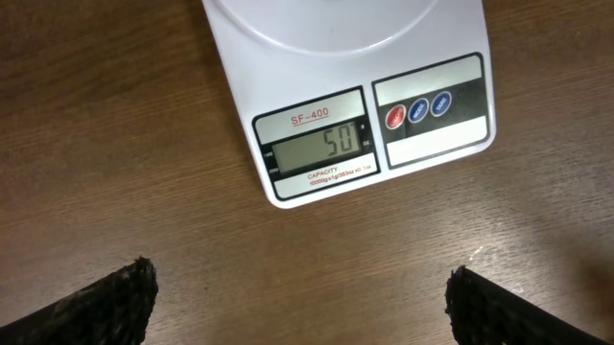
Question: How much is the width of the grey LCD display at (331, 143)?
Answer: About 0.7in across.

Question: Between the grey LCD display at (331, 143) and the scale at (359, 75), what's the distance?
Answer: Straight line: 1.7in.

Question: real length of the grey LCD display at (331, 143)?
Answer: around 2.0in

